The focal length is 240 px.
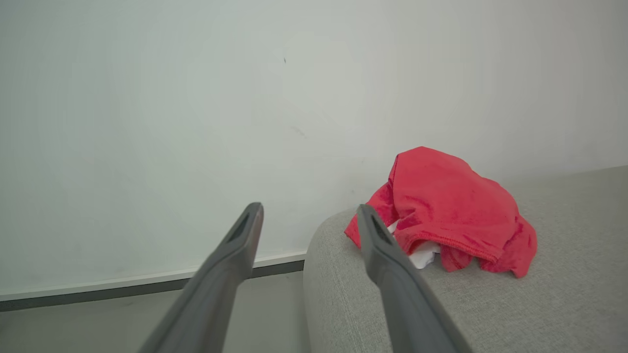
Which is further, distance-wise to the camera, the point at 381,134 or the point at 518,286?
the point at 381,134

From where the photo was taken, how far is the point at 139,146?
0.549 meters

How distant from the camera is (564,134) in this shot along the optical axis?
2.249ft

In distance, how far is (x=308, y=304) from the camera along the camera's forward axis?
1.186 feet

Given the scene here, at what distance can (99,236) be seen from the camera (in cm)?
62.8

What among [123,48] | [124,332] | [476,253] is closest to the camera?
[476,253]

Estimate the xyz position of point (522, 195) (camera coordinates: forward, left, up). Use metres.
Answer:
(0.360, -0.328, -0.001)

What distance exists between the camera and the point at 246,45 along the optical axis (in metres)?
0.496

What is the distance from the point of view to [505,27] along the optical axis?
53.9cm

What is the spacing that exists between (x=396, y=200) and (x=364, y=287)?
0.375ft

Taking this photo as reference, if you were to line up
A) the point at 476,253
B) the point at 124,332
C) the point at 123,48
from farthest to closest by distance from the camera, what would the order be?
1. the point at 124,332
2. the point at 123,48
3. the point at 476,253

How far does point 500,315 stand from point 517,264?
61mm

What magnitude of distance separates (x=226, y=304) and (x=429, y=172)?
0.311 meters

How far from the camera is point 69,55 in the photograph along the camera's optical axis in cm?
45.6

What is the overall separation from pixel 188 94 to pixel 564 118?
1021mm

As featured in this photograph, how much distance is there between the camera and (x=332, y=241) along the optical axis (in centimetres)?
37.1

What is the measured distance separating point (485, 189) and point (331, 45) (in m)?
0.429

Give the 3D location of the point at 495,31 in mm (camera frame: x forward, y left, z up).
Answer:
(541, -436, 385)

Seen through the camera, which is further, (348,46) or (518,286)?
(348,46)

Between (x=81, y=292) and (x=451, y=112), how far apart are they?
1166 millimetres

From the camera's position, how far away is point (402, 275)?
2.81 inches

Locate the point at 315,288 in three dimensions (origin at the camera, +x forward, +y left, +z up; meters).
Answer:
(0.345, -0.006, -0.135)

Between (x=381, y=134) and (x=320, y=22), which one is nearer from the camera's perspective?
(x=320, y=22)
